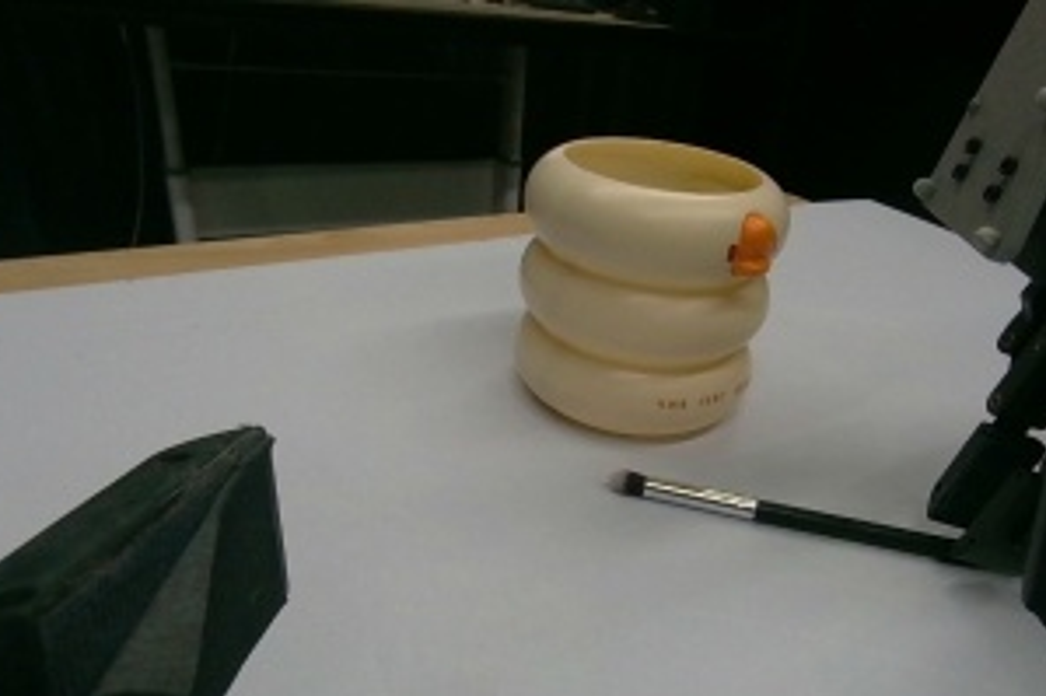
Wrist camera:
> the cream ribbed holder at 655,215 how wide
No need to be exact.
Around 9 centimeters.
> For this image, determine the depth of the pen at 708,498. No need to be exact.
Around 28 centimeters.
